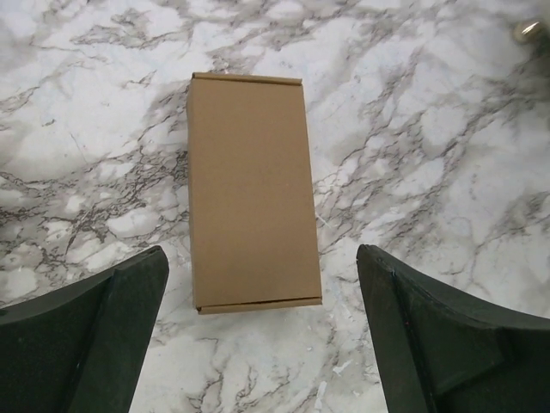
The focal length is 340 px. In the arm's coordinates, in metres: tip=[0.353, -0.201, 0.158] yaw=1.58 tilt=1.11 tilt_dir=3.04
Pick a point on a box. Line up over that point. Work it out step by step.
Box: pixel (253, 227)
Going straight down, the gripper lands at: (238, 265)
Offset right in the picture ≈ 0.010 m
Offset up in the picture ≈ 0.028 m
Picture right, in the arm's axes = (cos(yaw), sin(yaw)) = (cos(1.58), sin(1.58)) = (-0.009, 1.000)
Picture up, in the arm's axes = (-sin(yaw), cos(yaw)) = (-1.000, -0.009)
Move = offset right × picture right + offset up × picture up = 0.010 × (-0.009, 1.000) + 0.028 × (-1.000, -0.009) = (-0.028, 0.010) m
Target = tip + move = (0.353, -0.201) + (-0.028, 0.010) = (0.325, -0.191) m
Length of the move = √((-0.028)² + 0.010²) = 0.030 m
Lined up already (within 0.02 m)? 0.030 ≥ 0.02, so no
